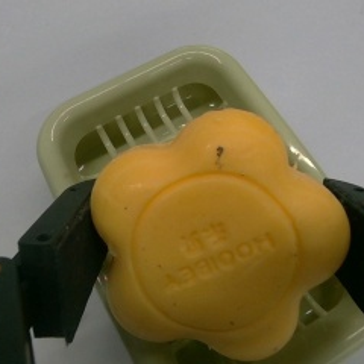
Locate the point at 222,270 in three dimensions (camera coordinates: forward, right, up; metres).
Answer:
(0.069, 0.008, -0.019)

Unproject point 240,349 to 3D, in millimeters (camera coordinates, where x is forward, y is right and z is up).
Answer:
(73, 13, -37)

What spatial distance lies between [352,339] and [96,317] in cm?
9.1

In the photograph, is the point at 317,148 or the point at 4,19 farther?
the point at 4,19

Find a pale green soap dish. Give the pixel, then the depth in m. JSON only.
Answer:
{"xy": [83, 137], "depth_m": 0.131}

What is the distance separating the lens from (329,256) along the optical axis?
72 mm

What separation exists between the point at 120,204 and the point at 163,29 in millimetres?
135

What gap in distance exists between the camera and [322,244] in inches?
2.78

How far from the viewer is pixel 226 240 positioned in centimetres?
6.9

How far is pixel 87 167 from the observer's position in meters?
0.136

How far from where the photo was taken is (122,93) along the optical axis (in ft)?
0.419

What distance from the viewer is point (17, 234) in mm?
139

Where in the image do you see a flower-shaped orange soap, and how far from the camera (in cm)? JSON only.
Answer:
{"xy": [219, 228], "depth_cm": 6.9}

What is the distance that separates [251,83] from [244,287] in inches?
3.31

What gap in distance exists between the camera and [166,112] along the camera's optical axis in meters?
0.140

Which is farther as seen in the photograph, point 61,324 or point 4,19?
point 4,19

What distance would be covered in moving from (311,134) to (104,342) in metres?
0.128

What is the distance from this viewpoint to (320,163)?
0.151m
